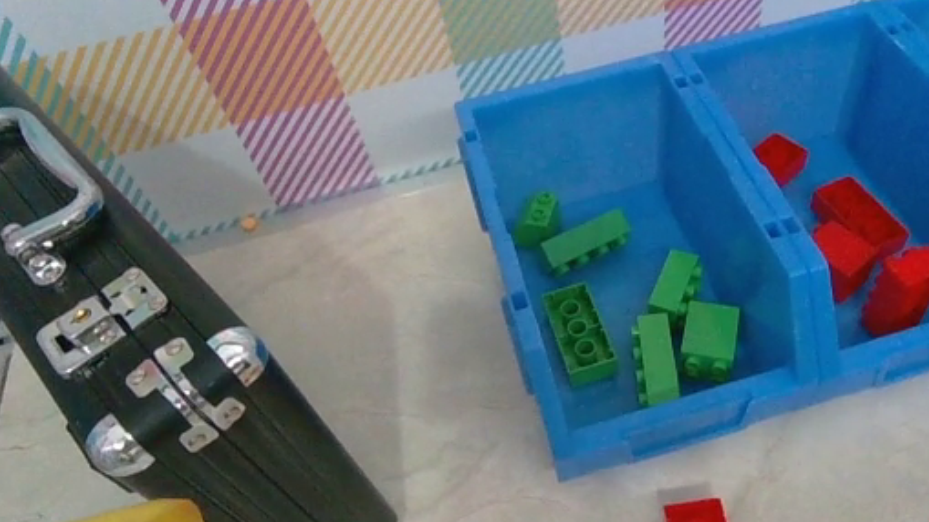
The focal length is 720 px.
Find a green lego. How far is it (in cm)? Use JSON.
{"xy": [583, 342], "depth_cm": 46.0}
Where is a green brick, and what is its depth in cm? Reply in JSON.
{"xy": [575, 247], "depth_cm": 49.7}
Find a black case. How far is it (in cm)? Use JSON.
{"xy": [177, 406], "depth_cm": 23.9}
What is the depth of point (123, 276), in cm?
27.0
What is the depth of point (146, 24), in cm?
46.9
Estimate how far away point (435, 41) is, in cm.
54.0
